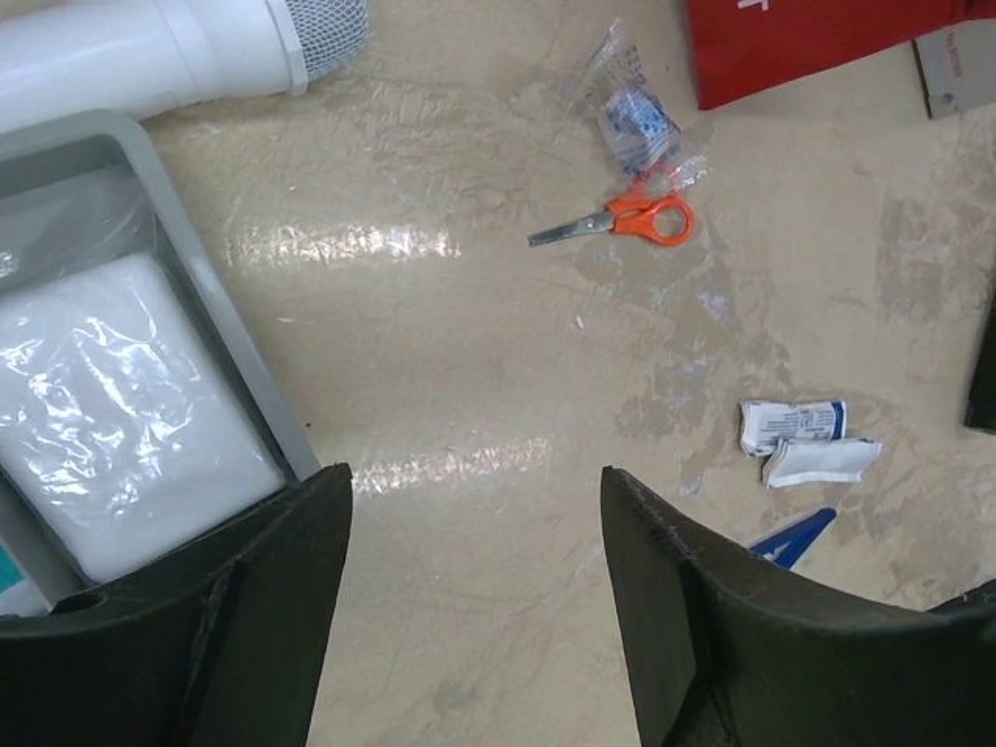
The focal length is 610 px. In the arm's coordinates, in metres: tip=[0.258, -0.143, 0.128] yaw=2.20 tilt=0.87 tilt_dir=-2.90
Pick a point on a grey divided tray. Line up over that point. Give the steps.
Grey divided tray: pixel (56, 151)
Spot straight below the gripper: (371, 423)
Offset right in the image ~ -0.099 m
Offset up in the image ~ 0.088 m
Image right, in the arm's axes = (cos(yaw), sin(yaw)) = (cos(2.20), sin(2.20)) = (-0.589, 0.808)
Image up, in the arm's axes = (-sin(yaw), cos(yaw)) = (-0.808, -0.589)
Move = offset right * image right + offset up * image up = -0.099 * (-0.589, 0.808) + 0.088 * (-0.808, -0.589) = (-0.013, -0.132) m
New position = tip + move = (0.258, -0.143) + (-0.013, -0.132) = (0.245, -0.275) m
Distance to move = sqrt((-0.013)**2 + (-0.132)**2) = 0.133 m
Lined up to begin with (within 0.02 m)? 0.133 >= 0.02, so no
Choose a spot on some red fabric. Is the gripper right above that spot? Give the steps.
Red fabric: pixel (755, 45)
Spot straight below the gripper: (371, 423)
Offset right in the image ~ 0.171 m
Offset up in the image ~ 0.172 m
Image right, in the arm's axes = (cos(yaw), sin(yaw)) = (cos(2.20), sin(2.20)) = (-0.589, 0.808)
Image up, in the arm's axes = (-sin(yaw), cos(yaw)) = (-0.808, -0.589)
Move = offset right * image right + offset up * image up = 0.171 * (-0.589, 0.808) + 0.172 * (-0.808, -0.589) = (-0.240, 0.037) m
New position = tip + move = (0.258, -0.143) + (-0.240, 0.037) = (0.018, -0.106) m
Distance to move = sqrt((-0.240)**2 + 0.037**2) = 0.243 m
Lined up (within 0.02 m)? 0.243 >= 0.02, so no
